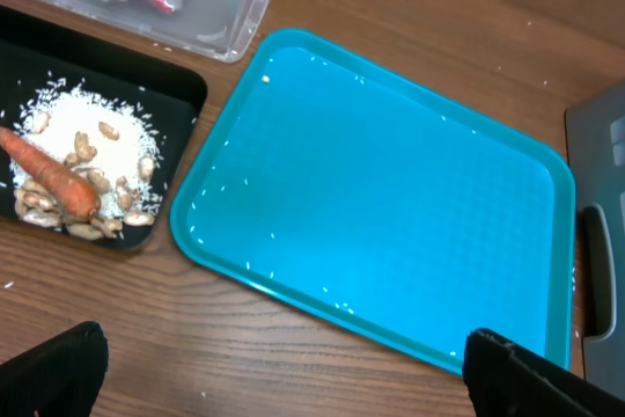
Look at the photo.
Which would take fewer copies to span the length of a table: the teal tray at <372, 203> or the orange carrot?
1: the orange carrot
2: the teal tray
2
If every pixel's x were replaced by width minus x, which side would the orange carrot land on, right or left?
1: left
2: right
2
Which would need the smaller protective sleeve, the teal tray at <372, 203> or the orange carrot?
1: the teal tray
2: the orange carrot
2
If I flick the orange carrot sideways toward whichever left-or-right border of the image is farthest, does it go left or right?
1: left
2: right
2
